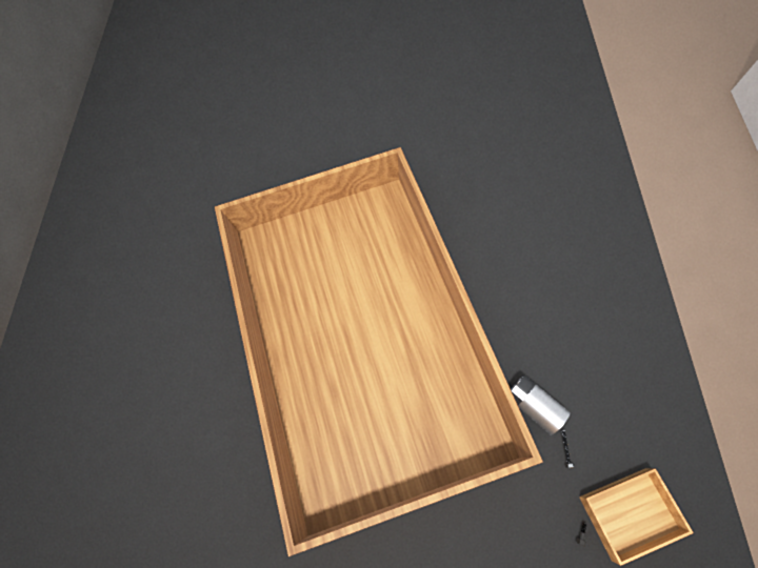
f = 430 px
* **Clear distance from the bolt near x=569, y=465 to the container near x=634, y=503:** 0.03 m
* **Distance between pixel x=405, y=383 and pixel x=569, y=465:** 0.20 m
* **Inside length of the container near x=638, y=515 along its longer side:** 0.08 m
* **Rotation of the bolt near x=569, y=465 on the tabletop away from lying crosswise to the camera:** 89°
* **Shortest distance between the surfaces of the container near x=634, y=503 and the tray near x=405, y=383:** 0.06 m
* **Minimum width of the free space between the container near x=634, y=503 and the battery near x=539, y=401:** 0.07 m
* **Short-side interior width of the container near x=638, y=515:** 0.06 m
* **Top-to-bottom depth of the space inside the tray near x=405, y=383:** 0.06 m
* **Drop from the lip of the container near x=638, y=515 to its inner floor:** 0.02 m
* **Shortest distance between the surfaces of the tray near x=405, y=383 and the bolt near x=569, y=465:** 0.04 m
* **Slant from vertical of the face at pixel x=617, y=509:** 90°
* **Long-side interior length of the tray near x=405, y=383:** 0.40 m
